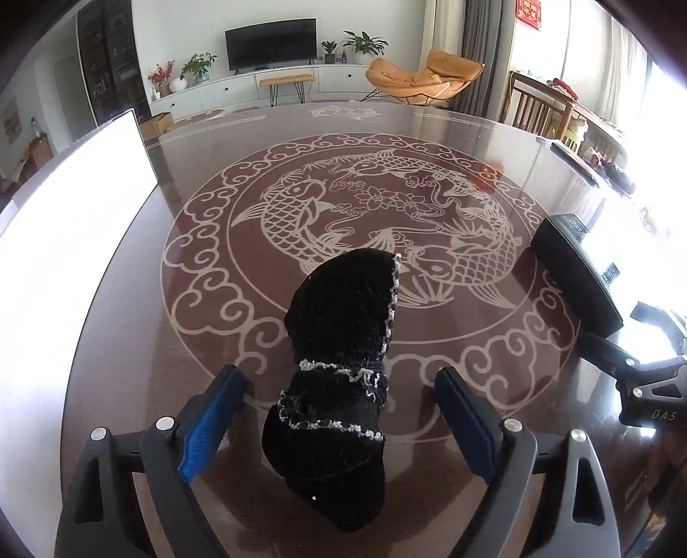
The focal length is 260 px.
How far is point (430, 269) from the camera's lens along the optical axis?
0.159 meters

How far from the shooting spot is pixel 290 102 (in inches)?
79.10

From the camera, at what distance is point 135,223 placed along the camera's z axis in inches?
7.66

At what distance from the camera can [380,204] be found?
0.644 feet

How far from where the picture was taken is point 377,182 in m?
0.216

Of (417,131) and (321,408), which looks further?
(417,131)

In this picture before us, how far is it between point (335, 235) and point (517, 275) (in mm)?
134

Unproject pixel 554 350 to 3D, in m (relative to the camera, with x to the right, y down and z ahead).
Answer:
(0.138, 0.033, 0.124)

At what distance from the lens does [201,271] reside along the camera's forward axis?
0.157m

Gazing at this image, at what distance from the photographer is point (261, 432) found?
10.5 centimetres

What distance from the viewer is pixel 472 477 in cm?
9.0

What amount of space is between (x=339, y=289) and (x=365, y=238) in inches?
3.63

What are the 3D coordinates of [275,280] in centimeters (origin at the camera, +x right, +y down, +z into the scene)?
(-3.6, -1.0, 15.3)

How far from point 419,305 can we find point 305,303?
0.078 meters

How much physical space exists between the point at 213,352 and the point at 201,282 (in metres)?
0.051

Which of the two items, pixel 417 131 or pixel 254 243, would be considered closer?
pixel 254 243

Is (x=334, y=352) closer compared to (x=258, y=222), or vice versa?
(x=334, y=352)

